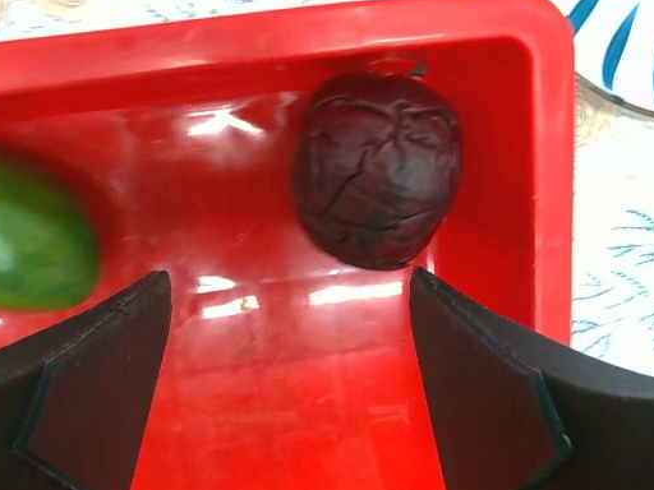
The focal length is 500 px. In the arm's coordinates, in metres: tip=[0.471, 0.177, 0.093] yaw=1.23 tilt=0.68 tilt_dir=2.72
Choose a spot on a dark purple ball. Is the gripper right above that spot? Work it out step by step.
Dark purple ball: pixel (377, 165)
Where the gripper would land: (281, 230)
Gap right in the image ≈ 0.028 m
Gap up in the image ≈ 0.033 m
Image right, in the arm's axes = (cos(yaw), sin(yaw)) = (cos(1.23), sin(1.23)) = (0.334, 0.942)
Image up, in the arm's axes = (-sin(yaw), cos(yaw)) = (-0.942, 0.334)
Move = gap right · image right + gap up · image up = 0.028 · (0.334, 0.942) + 0.033 · (-0.942, 0.334) = (-0.022, 0.037) m
Target = tip + move = (0.471, 0.177) + (-0.022, 0.037) = (0.449, 0.214) m
Length of the move = √((-0.022)² + 0.037²) = 0.043 m
Lined up (within 0.02 m)? 0.043 ≥ 0.02, so no
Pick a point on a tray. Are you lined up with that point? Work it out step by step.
Tray: pixel (289, 411)
Where the gripper would land: (281, 230)
Gap right in the image ≈ 0.003 m
Gap up in the image ≈ -0.090 m
Image right, in the arm's axes = (cos(yaw), sin(yaw)) = (cos(1.23), sin(1.23)) = (0.334, 0.942)
Image up, in the arm's axes = (-sin(yaw), cos(yaw)) = (-0.942, 0.334)
Move = gap right · image right + gap up · image up = 0.003 · (0.334, 0.942) + (-0.090) · (-0.942, 0.334) = (0.086, -0.027) m
Target = tip + move = (0.471, 0.177) + (0.086, -0.027) = (0.557, 0.150) m
Length of the move = √(0.086² + (-0.027)²) = 0.090 m
Lined up (within 0.02 m)? 0.090 ≥ 0.02, so no
